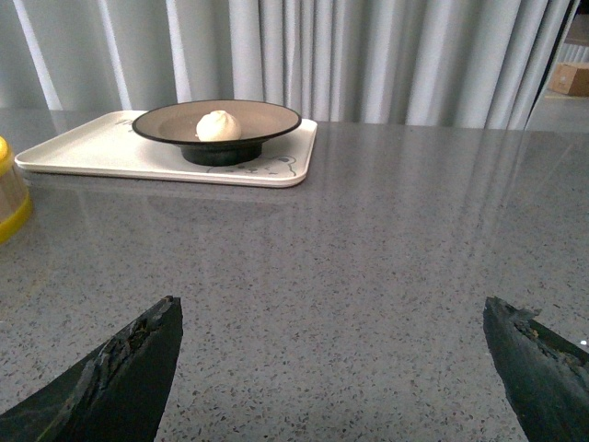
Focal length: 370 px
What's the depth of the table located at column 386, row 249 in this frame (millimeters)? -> about 327 mm
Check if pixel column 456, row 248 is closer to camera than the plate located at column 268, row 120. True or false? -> true
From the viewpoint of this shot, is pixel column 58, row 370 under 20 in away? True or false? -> true
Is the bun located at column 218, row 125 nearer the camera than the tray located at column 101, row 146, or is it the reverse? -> the bun
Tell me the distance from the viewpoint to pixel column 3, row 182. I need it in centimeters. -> about 32.7 cm
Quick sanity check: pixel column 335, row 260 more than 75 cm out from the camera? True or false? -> false
